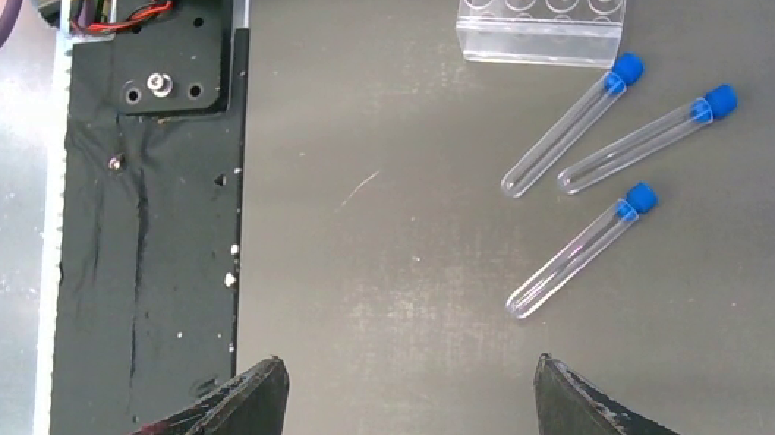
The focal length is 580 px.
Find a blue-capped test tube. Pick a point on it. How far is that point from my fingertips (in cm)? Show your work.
Where the fingertips would meet: at (410, 374), depth ≈ 14.9 cm
Blue-capped test tube: at (720, 101), depth ≈ 26.2 cm
Forward = object depth - fingertip depth = 26.2 - 14.9 = 11.3 cm
Right of the fingertips ≈ 14.0 cm
Down from the fingertips ≈ -11.0 cm
Total distance = √(forward² + right² + down²) = √(11.3² + 14.0² + (-11.0)²) = 21.1 cm
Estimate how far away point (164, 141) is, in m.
0.330
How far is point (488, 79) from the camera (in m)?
0.296
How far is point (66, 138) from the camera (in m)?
0.342
